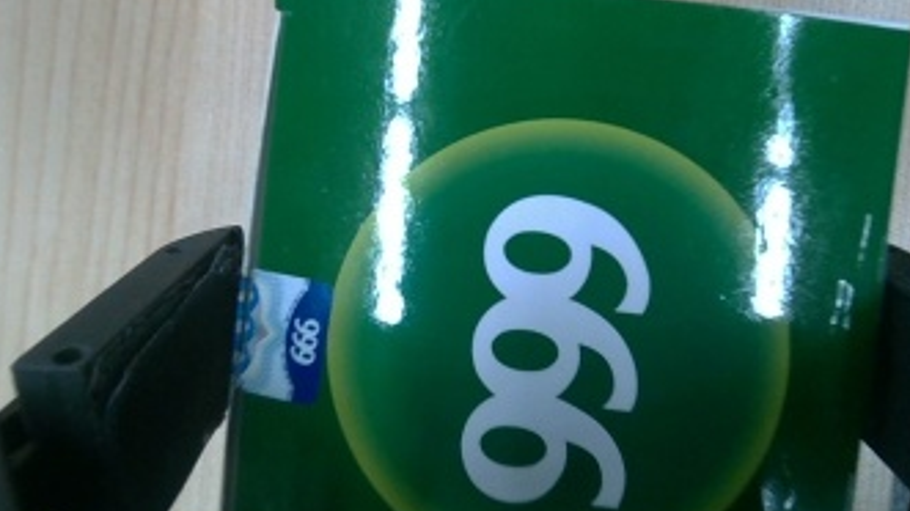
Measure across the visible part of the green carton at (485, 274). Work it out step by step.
True span ≈ 6.8 cm
Edges: (253, 250), (876, 316)
Span in the image = √((876 - 253)² + (316 - 250)²) = 626 px
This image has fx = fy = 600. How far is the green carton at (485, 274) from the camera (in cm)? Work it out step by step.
Distance from the camera = focal length · true span / span in the image = 600 · 6.8 / 626 = 6.5 cm
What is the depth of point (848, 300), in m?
0.063
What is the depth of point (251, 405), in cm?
6.5
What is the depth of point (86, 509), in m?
0.059
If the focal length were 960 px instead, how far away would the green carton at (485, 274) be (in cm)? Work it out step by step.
Distance from the camera = focal length · true span / span in the image = 960 · 6.8 / 626 = 10.4 cm
